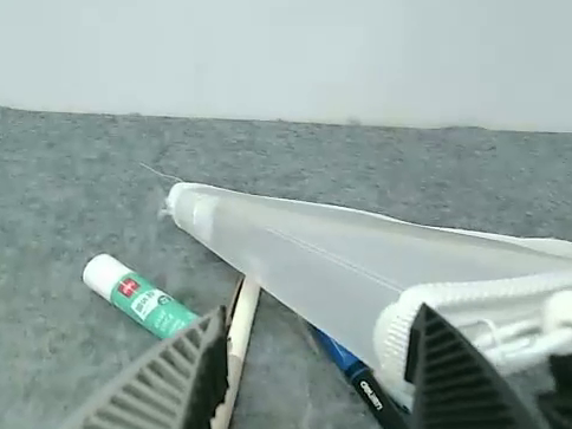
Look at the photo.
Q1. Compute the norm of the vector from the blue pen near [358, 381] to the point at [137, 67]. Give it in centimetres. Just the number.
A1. 30.0

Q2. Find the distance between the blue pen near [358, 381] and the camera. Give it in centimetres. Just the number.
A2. 22.3

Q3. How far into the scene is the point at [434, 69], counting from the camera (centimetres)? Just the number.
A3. 42.2

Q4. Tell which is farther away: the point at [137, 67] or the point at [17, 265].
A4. point at [137, 67]

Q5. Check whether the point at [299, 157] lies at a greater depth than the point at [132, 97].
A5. No

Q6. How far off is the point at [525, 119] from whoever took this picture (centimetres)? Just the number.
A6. 44.4

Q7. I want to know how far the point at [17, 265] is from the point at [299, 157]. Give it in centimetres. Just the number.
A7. 17.7

